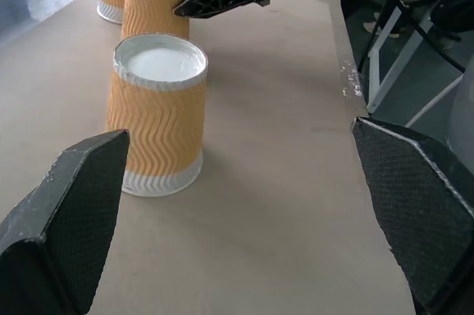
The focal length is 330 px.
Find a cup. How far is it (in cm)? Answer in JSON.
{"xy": [157, 92], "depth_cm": 17.5}
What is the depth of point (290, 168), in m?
0.254
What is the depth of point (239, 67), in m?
0.349
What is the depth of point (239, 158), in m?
0.250
